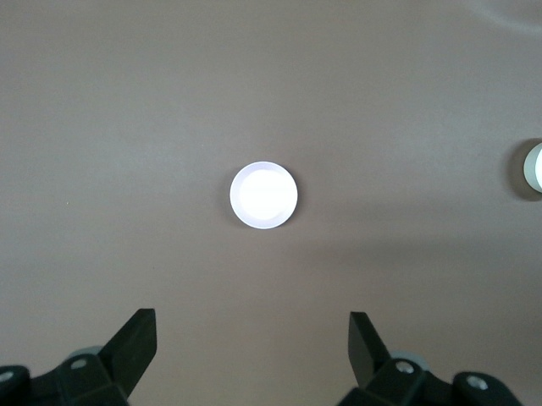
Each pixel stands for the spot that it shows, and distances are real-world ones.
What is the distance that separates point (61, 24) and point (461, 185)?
2.648 feet

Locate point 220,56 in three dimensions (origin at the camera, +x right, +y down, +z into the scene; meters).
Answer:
(-0.098, -0.279, 0.606)

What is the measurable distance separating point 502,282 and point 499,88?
1.212 ft

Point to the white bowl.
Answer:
(533,169)

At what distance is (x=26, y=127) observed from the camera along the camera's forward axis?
2.020 ft

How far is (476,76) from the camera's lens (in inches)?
23.81

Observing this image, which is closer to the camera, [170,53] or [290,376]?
[170,53]

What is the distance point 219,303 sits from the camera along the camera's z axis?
639 millimetres

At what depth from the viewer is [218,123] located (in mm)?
615

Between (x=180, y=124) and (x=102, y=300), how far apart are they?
0.38 m

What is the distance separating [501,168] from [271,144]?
0.44 m

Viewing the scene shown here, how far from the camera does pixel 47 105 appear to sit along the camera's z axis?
0.61 meters

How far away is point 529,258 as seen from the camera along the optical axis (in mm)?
624

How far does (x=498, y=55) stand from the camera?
0.60 meters

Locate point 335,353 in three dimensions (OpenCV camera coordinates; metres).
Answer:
(0.122, 0.288, 0.641)

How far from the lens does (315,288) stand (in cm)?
63.4
